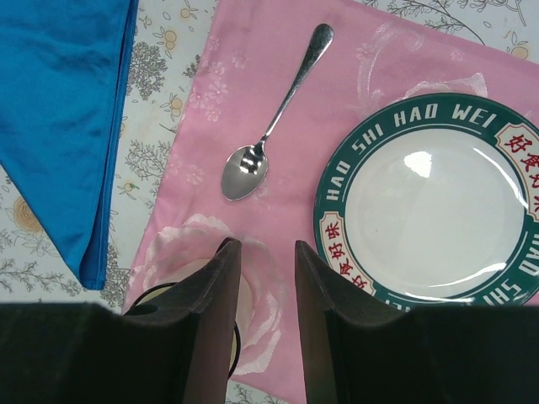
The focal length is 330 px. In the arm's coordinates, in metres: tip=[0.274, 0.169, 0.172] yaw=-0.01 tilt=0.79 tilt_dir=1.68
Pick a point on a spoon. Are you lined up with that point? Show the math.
Spoon: pixel (246, 167)
Where the gripper would land if lowered straight down: (290, 211)
Offset right in the picture ≈ -0.037 m
Offset up in the picture ≈ 0.039 m
Picture right, in the arm's axes = (cos(yaw), sin(yaw)) = (cos(-0.01), sin(-0.01)) = (1.000, -0.010)
Picture up, in the arm's axes = (-sin(yaw), cos(yaw)) = (0.010, 1.000)
Move = offset right × picture right + offset up × picture up = -0.037 × (1.000, -0.010) + 0.039 × (0.010, 1.000) = (-0.037, 0.039) m
New position = tip + move = (0.274, 0.169) + (-0.037, 0.039) = (0.237, 0.208) m
Length of the move = √((-0.037)² + 0.039²) = 0.054 m
Lined up (within 0.02 m)? 0.054 ≥ 0.02, so no
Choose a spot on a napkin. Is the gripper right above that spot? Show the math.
Napkin: pixel (382, 59)
Where the gripper would land if lowered straight down: (290, 211)
Offset right in the picture ≈ 0.078 m
Offset up in the picture ≈ 0.130 m
Picture right, in the arm's axes = (cos(yaw), sin(yaw)) = (cos(-0.01), sin(-0.01)) = (1.000, -0.010)
Picture up, in the arm's axes = (-sin(yaw), cos(yaw)) = (0.010, 1.000)
Move = offset right × picture right + offset up × picture up = 0.078 × (1.000, -0.010) + 0.130 × (0.010, 1.000) = (0.079, 0.129) m
New position = tip + move = (0.274, 0.169) + (0.079, 0.129) = (0.353, 0.298) m
Length of the move = √(0.079² + 0.129²) = 0.151 m
Lined up (within 0.02 m)? 0.151 ≥ 0.02, so no
